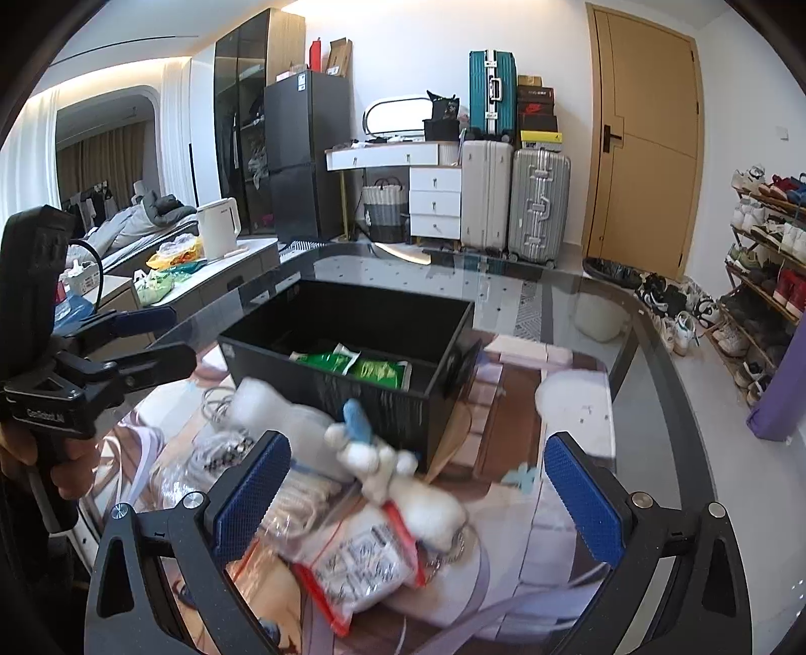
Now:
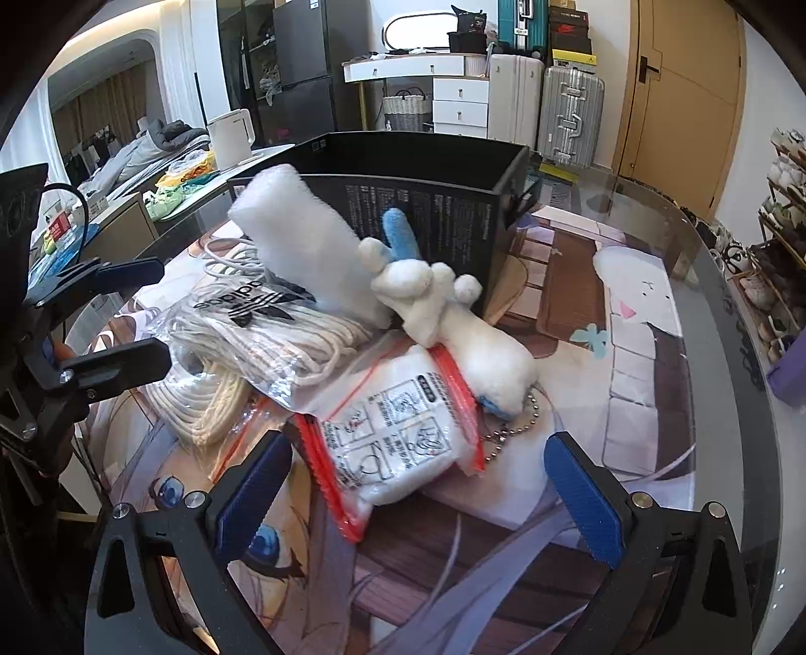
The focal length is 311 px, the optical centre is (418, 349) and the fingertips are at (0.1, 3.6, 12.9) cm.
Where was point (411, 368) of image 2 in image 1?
[368, 521]
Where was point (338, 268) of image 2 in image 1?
[312, 449]
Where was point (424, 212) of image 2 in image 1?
[374, 402]
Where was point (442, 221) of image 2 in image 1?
[387, 410]
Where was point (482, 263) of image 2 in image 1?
[420, 439]
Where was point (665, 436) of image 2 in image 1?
[581, 553]
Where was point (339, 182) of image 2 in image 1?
[308, 371]
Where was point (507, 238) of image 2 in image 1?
[447, 403]
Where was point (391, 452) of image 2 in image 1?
[360, 580]
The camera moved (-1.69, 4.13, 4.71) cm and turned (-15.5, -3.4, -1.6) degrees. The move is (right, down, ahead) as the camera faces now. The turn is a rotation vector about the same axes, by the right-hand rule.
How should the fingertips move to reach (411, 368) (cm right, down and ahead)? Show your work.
Same point in image 1: (368, 521)
Lens distortion: too large to triangulate
Estimated depth ≈ 11.2 cm
Right of the camera = (x - centre x) × depth / focal length = (411 - 418) × 11.2 / 311 = -0.3 cm
Down from the camera = (y - centre y) × depth / focal length = (368 - 349) × 11.2 / 311 = 0.7 cm
Offset = (right, down, depth) - fingertips = (-0.3, 0.7, 11.2) - (0.1, 3.6, 12.9) = (-0.4, -2.9, -1.7) cm
Between the fingers? no
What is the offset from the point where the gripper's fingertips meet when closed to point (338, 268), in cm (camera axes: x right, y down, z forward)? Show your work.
Same point in image 1: (312, 449)
Lens distortion: too large to triangulate
Estimated depth ≈ 11.4 cm
Right of the camera ≈ -3.1 cm
Down from the camera ≈ -3.1 cm
Offset = (right, down, depth) - fingertips = (-3.1, -3.1, 11.4) - (0.1, 3.6, 12.9) = (-3.2, -6.7, -1.5) cm
Between the fingers? no
